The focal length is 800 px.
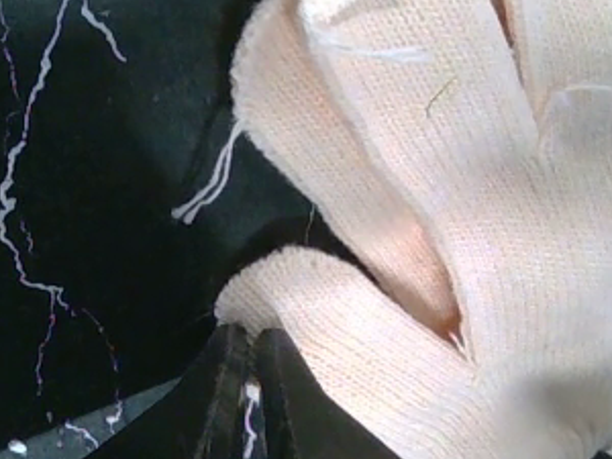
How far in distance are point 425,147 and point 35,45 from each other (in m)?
0.067

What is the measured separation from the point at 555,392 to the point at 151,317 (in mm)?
98

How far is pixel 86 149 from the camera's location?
117 mm

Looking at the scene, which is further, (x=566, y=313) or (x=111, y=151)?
(x=566, y=313)

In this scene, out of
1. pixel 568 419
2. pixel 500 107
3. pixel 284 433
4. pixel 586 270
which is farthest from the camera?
pixel 568 419

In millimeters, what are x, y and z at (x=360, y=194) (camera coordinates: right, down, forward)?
(9, -6, 144)

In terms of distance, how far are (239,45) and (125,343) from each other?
0.054m

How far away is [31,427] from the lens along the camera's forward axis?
0.134 metres

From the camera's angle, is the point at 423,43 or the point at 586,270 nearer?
the point at 423,43

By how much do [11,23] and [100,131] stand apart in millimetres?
21

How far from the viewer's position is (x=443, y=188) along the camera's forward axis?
0.145 meters

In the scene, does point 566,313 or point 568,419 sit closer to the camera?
point 566,313

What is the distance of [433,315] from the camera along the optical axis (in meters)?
0.164

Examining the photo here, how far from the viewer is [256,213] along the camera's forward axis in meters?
0.140

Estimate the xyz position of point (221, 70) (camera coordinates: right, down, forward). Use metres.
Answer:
(-0.013, -0.025, 0.124)

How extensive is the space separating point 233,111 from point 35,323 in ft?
0.152

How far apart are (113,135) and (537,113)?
77 mm

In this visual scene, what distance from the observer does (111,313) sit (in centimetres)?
13.3

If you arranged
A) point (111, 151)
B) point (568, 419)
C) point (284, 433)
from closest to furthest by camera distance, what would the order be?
point (284, 433), point (111, 151), point (568, 419)

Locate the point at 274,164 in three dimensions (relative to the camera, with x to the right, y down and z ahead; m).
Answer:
(-0.006, -0.011, 0.138)

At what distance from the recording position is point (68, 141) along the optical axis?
0.376ft

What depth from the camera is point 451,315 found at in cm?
16.4

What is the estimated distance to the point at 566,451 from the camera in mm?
203
